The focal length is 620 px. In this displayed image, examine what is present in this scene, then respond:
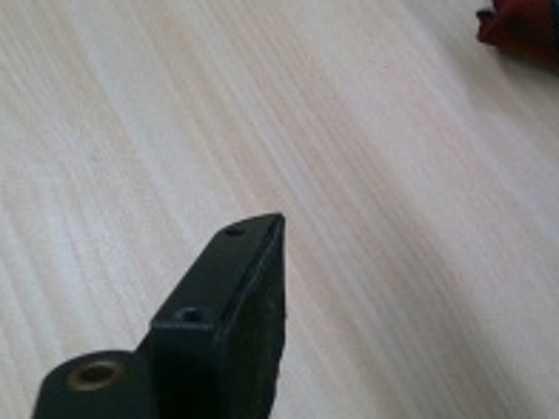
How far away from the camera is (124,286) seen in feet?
0.57

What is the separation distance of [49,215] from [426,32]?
0.12m

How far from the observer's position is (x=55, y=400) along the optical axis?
68 mm

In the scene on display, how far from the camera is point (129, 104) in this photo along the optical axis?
19.2 cm

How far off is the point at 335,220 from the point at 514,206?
4.8cm

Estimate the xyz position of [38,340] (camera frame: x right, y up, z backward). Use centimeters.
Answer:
(-6.3, -3.5, -17.6)

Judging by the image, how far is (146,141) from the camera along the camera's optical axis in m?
0.19

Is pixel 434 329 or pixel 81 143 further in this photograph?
pixel 81 143

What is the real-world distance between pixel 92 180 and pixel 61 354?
0.159ft

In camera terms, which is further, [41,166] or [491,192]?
[41,166]

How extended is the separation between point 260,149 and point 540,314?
0.289 ft

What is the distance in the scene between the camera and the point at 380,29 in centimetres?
18.2

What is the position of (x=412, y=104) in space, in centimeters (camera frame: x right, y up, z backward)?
(3.8, 3.0, -17.3)

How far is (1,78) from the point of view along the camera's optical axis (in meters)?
0.20

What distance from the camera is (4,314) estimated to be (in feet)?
0.59

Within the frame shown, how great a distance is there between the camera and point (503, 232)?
157 mm

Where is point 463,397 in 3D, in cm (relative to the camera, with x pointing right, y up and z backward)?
(4.5, -4.6, -14.7)

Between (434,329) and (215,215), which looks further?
(215,215)

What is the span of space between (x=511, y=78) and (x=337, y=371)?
0.310ft

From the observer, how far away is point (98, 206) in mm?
184

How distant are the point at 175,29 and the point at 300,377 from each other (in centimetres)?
11.1
